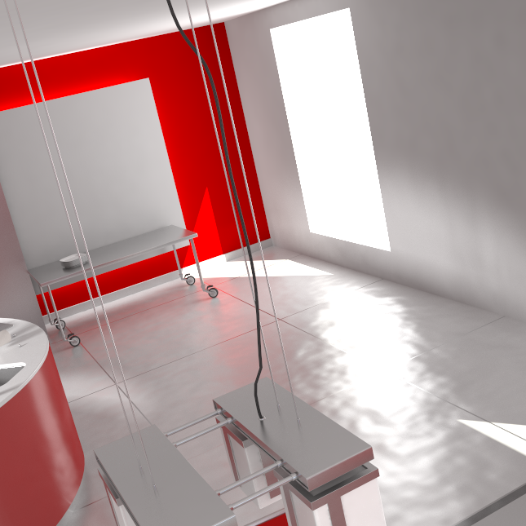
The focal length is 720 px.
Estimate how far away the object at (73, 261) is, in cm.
685.8
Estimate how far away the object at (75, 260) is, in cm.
685.2
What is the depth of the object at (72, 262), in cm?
686.0
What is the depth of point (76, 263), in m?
6.853
